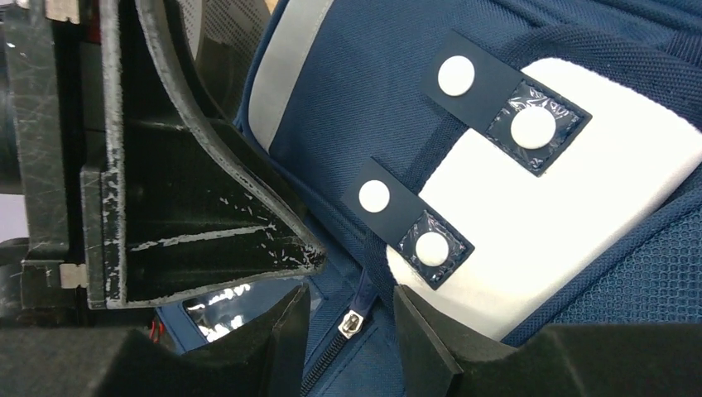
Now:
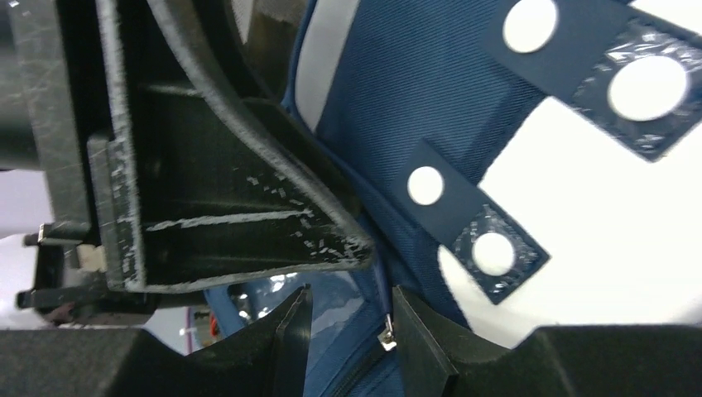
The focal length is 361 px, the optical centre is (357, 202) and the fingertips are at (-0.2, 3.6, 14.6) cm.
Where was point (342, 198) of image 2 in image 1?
[296, 212]
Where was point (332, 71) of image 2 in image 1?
[285, 99]
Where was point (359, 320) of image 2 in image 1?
[320, 315]
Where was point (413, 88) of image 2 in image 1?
[360, 116]
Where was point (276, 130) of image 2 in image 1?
[243, 155]
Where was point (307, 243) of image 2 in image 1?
[271, 253]
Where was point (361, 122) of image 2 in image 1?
[313, 143]
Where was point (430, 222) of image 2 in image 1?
[378, 227]
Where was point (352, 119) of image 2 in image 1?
[304, 140]
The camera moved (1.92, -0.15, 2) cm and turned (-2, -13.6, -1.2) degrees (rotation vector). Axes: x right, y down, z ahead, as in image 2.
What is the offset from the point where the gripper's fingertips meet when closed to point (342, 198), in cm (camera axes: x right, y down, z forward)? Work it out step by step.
In image 1: (296, 212)
Lens distortion: small
Without the rotation = (296, 212) rotated by (2, 13.6, 1.2) degrees = (382, 199)
Shift in x = 382 − 342 = 40 px
Pixels from centre = 382 − 357 = 25 px
Depth = (focal length × move right − pixels from centre × move ahead) / shift = (361 × 1.92 − 25 × 2) / 40 = (693.12 − 50) / 40 = 643.12 / 40 = 16.1 cm
Right of the camera = (x − centre x) × depth / focal length = (342 − 357) × 16.1 / 361 = -0.7 cm
Down from the camera = (y − centre y) × depth / focal length = (198 − 202) × 16.1 / 361 = -0.2 cm
Offset = (right, down, depth) − fingertips = (-0.7, -0.2, 16.1) − (-0.2, 3.6, 14.6) = (-0.5, -3.8, 1.5) cm
Between the fingers? no
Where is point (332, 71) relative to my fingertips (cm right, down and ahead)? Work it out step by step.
In image 1: (285, 99)
Lens distortion: small
Without the rotation = (285, 99) rotated by (2, 13.6, 1.2) degrees = (374, 87)
Shift in x = 374 − 332 = 42 px
Pixels from centre = 374 − 357 = 17 px
Depth = (focal length × move right − pixels from centre × move ahead) / shift = (361 × 1.92 − 17 × 2) / 42 = (693.12 − 34) / 42 = 659.12 / 42 = 15.7 cm
Right of the camera = (x − centre x) × depth / focal length = (332 − 357) × 15.7 / 361 = -1.1 cm
Down from the camera = (y − centre y) × depth / focal length = (71 − 202) × 15.7 / 361 = -5.7 cm
Offset = (right, down, depth) − fingertips = (-1.1, -5.7, 15.7) − (-0.2, 3.6, 14.6) = (-0.9, -9.3, 1.1) cm
Between the fingers? no
